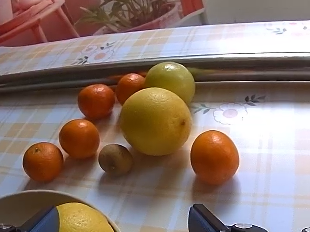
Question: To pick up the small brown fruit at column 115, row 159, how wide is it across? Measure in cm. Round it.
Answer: Just about 3 centimeters.

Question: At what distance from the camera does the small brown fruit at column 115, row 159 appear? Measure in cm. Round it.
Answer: Somewhere near 26 centimeters.

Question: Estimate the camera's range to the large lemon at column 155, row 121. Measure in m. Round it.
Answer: About 0.24 meters.

